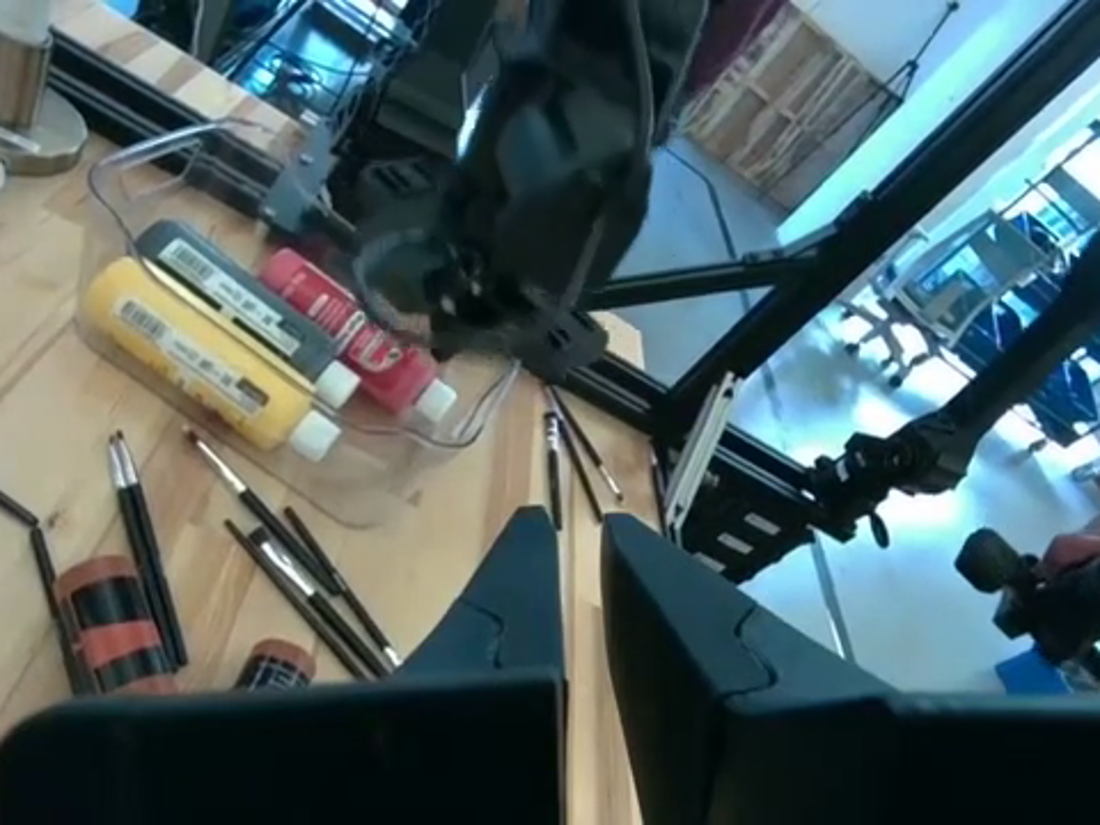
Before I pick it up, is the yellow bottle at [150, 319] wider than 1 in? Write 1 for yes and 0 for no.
1

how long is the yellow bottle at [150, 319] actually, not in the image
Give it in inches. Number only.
6.7

